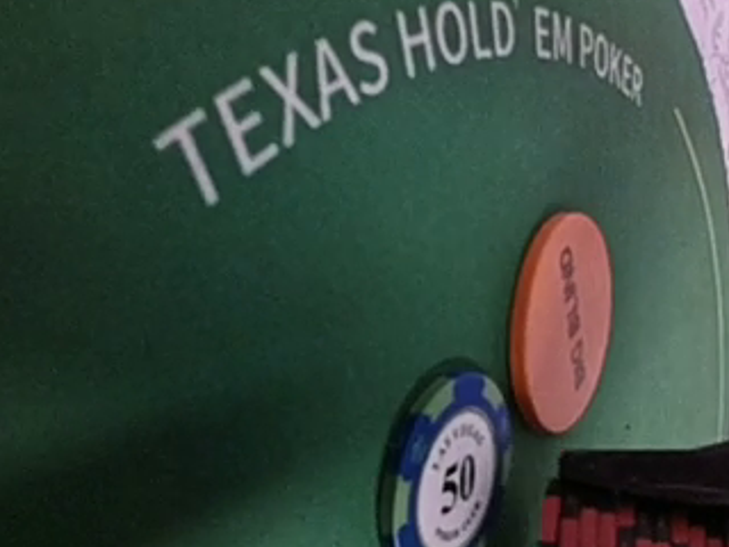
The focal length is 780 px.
camera range to the point at x=121, y=324 (inches): 3.1
the point at x=48, y=286 depth value (inches): 2.8
camera range to the point at x=440, y=194 (inches): 5.0
less depth (the point at x=94, y=513 vs the point at x=390, y=301): point at x=94, y=513
